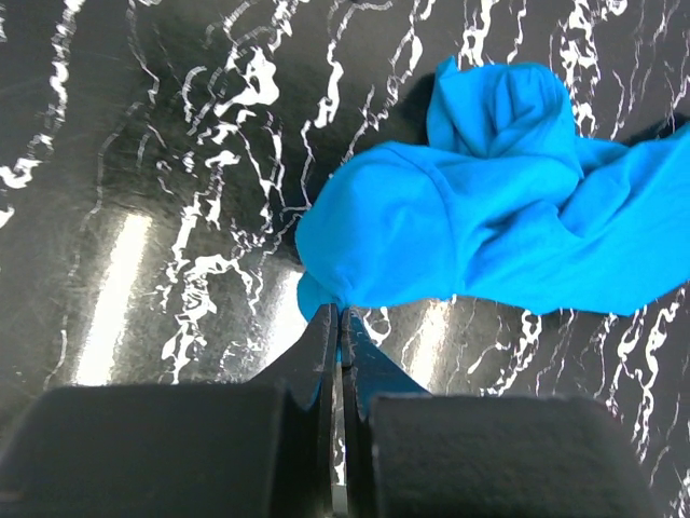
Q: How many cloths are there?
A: Just one.
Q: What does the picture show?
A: A dark gripper is positioned at the edge of a crumpled bright blue cloth on a shiny black surface with white veins.
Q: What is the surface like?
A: It is a glossy black, marble-like surface with white veins.
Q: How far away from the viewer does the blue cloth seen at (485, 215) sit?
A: 11.3 inches, roughly.
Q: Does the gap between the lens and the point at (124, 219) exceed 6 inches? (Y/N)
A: Y
